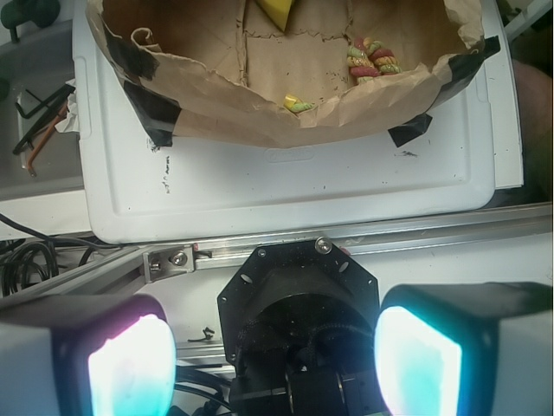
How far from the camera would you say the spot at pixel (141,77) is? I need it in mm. ~176 millimetres
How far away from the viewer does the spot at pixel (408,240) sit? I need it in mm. ~290 millimetres
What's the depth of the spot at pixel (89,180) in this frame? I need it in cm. ~30.8 centimetres
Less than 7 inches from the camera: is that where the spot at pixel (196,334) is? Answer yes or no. No
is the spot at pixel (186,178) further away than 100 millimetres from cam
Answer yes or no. Yes
